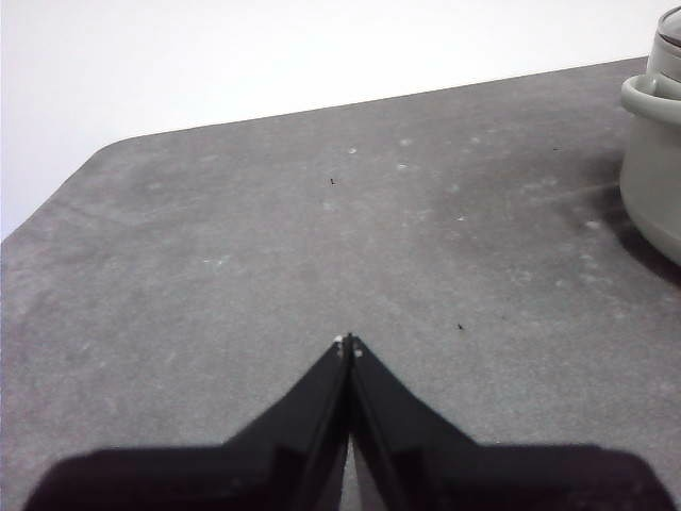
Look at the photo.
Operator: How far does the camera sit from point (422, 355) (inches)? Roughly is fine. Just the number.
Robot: 12
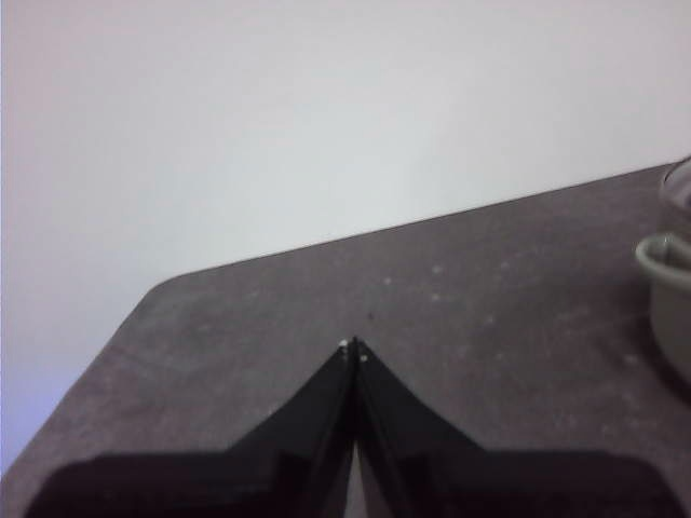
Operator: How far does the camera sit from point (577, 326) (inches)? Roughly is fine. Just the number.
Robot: 18
